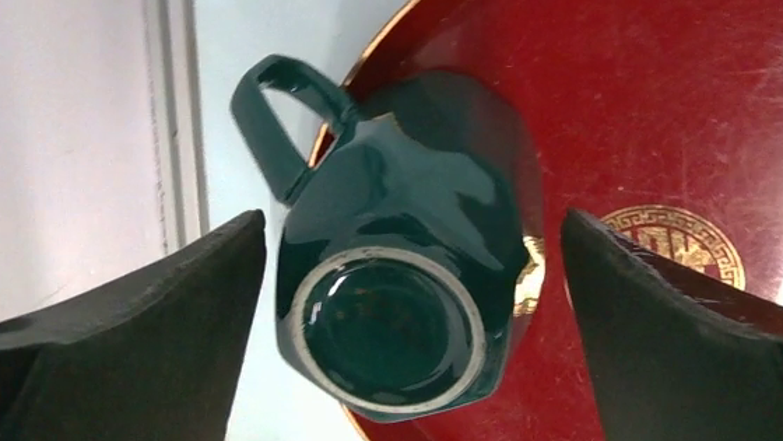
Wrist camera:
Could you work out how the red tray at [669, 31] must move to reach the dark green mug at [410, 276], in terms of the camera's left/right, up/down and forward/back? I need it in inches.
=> left by 3.7 in / down by 2.9 in / back by 3.0 in
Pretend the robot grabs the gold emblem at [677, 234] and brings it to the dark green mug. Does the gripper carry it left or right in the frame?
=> left
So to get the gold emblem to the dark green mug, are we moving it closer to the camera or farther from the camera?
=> closer
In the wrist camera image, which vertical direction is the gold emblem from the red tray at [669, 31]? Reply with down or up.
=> down
